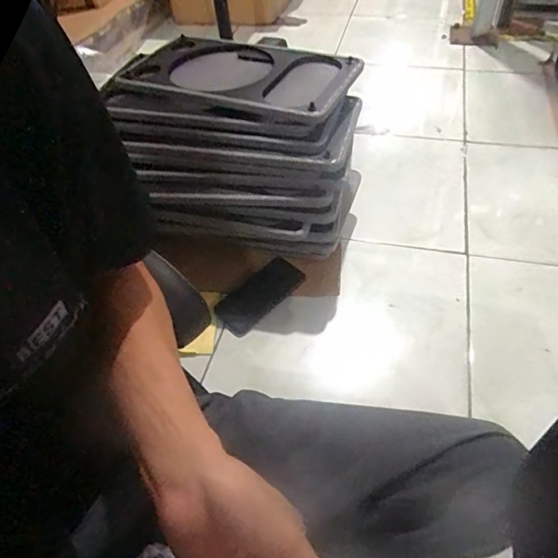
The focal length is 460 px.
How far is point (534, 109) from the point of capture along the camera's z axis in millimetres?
1237

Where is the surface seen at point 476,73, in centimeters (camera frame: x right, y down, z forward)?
(59.1, -61.5, 137.0)

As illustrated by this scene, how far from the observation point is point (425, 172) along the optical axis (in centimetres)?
106.2

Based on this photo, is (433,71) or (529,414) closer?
(529,414)

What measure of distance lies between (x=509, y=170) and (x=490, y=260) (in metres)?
0.325

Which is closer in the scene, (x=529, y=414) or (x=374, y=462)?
(x=374, y=462)

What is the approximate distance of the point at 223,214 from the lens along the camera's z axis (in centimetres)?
75.3

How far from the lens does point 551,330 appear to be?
742 mm

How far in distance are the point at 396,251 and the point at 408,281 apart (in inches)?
3.18

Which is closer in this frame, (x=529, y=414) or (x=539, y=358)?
(x=529, y=414)

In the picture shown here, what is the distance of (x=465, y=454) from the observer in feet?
1.347

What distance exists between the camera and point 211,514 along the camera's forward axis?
0.282 metres

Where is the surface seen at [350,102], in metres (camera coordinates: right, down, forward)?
(0.126, -0.312, 0.808)

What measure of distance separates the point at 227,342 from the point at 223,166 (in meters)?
0.291

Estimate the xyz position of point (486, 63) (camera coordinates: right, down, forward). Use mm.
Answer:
(618, -639, 1359)

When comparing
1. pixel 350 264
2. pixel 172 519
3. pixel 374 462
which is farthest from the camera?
pixel 350 264

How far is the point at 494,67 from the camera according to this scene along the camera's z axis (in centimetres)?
134.8

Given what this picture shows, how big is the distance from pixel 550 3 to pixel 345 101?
1098mm

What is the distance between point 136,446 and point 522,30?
1.792 meters

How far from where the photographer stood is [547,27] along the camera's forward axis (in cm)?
146.8

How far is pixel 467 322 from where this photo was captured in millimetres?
770

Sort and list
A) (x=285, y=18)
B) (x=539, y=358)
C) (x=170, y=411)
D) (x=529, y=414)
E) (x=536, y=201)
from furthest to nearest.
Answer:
(x=285, y=18), (x=536, y=201), (x=539, y=358), (x=529, y=414), (x=170, y=411)

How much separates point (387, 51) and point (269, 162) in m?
1.107
